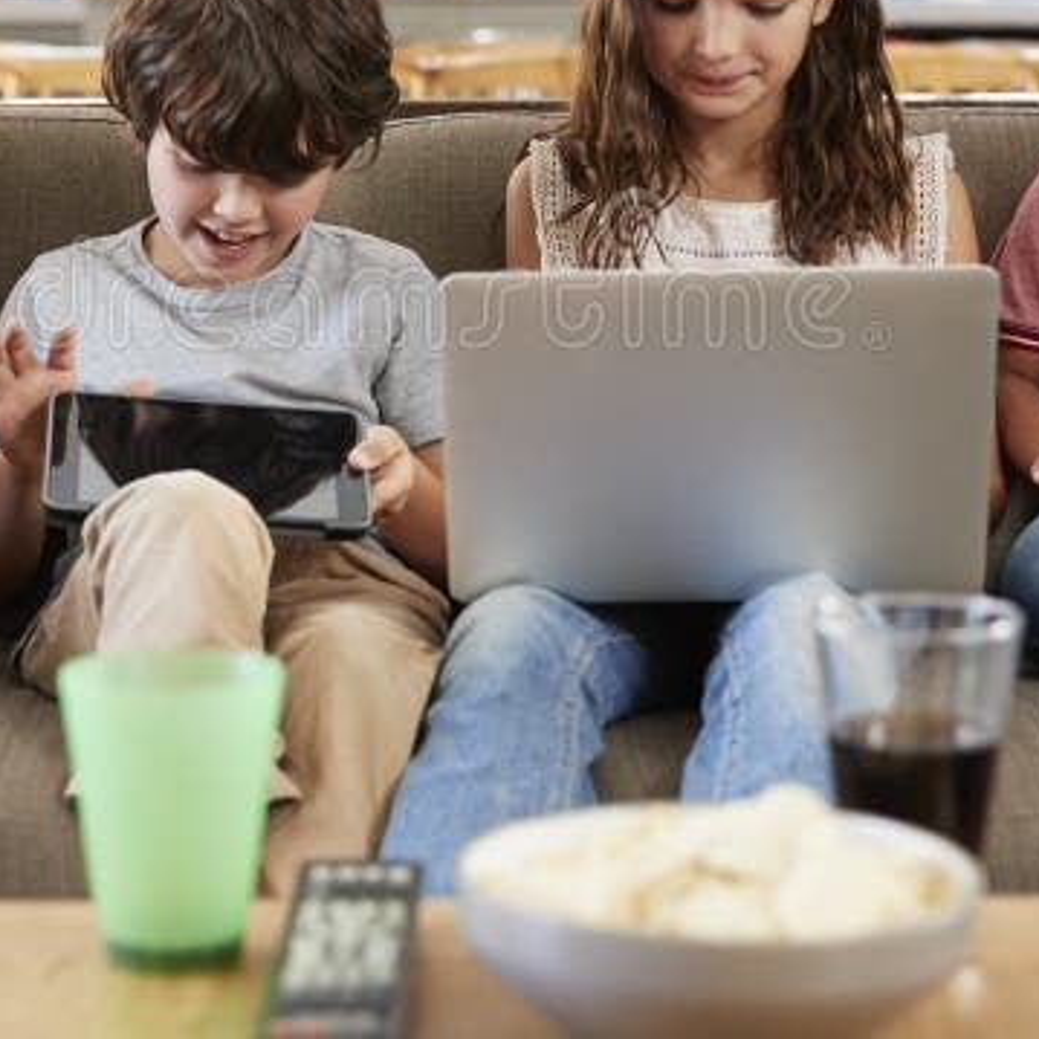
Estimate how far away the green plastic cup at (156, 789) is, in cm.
87.3
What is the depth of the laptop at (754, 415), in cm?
142.4
